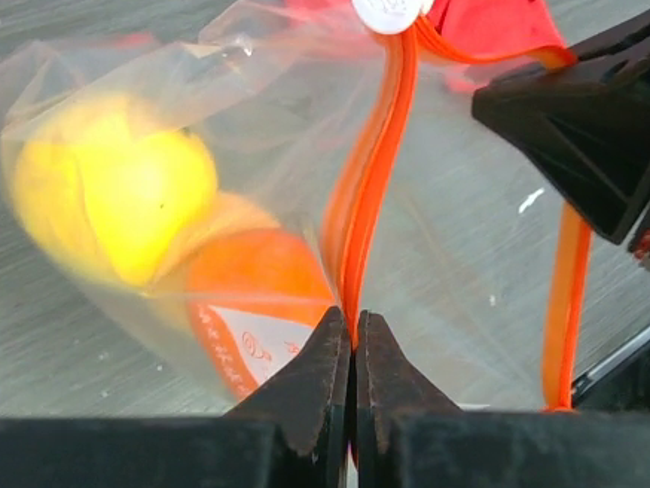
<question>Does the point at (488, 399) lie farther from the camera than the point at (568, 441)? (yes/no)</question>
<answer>Yes.</answer>
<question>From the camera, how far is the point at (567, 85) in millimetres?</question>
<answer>181 mm.</answer>
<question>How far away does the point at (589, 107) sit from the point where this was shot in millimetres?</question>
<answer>183 mm.</answer>
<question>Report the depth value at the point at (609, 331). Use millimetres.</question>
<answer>489 mm.</answer>
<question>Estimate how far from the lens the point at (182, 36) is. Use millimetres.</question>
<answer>391 mm.</answer>
